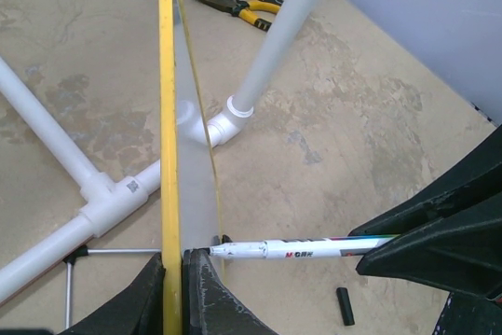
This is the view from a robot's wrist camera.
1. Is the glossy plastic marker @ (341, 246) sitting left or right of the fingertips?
right
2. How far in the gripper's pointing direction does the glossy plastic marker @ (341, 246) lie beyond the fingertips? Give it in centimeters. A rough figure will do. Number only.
4
